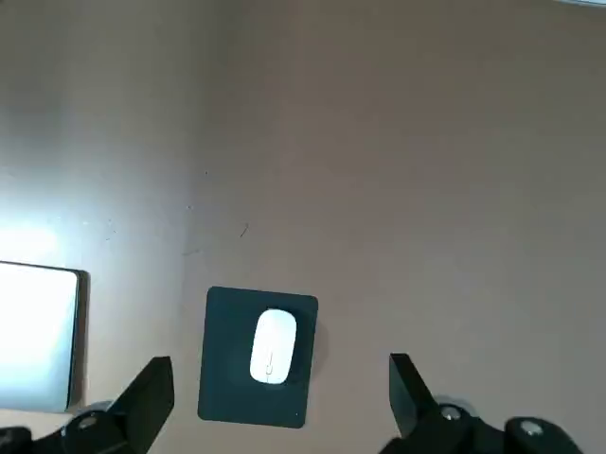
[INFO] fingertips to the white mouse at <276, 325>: 37.2 centimeters.
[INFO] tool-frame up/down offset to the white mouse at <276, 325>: Down 12.4 centimeters.
